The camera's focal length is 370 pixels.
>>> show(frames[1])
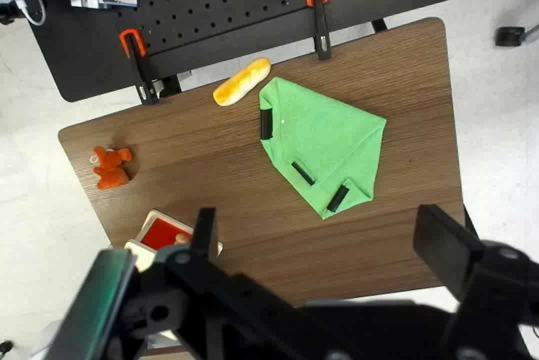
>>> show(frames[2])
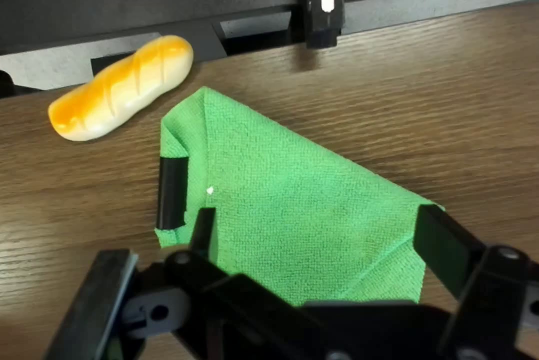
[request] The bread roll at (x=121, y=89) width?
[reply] My estimate is 0.034 meters.
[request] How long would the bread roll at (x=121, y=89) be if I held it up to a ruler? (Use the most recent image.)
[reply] Approximately 0.105 meters.
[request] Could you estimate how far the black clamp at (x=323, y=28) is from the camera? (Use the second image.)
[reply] Looks like 0.212 meters.
